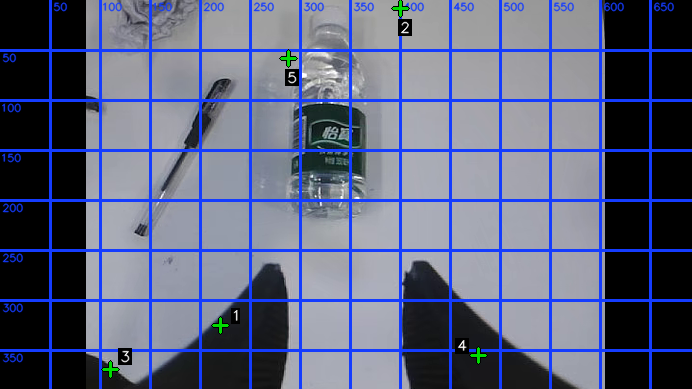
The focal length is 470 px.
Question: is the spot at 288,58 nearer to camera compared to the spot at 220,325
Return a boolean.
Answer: false

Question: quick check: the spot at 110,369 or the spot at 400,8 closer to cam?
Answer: the spot at 110,369

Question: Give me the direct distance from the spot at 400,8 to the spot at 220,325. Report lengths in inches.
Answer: 16.6 inches

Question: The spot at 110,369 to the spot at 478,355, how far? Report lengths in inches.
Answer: 14.5 inches

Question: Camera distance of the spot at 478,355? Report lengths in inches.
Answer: 3.1 inches

